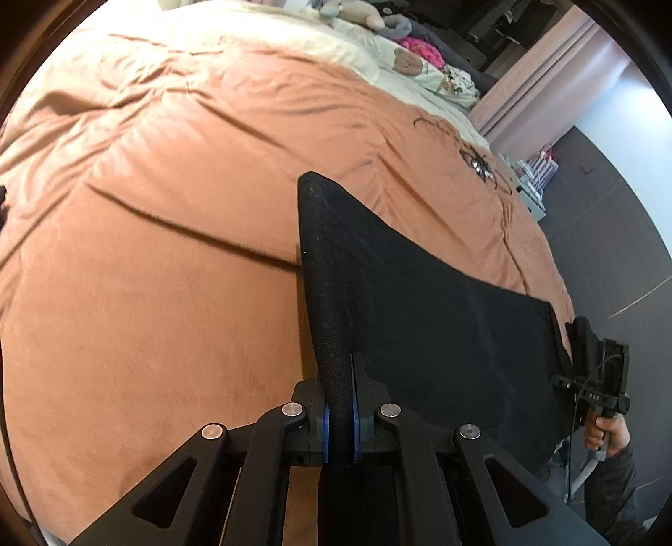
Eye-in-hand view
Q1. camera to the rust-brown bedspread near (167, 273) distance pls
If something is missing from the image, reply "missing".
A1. 175 millimetres

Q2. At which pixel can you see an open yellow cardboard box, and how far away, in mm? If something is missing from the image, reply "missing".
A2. missing

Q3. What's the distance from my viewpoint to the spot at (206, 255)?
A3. 197 millimetres

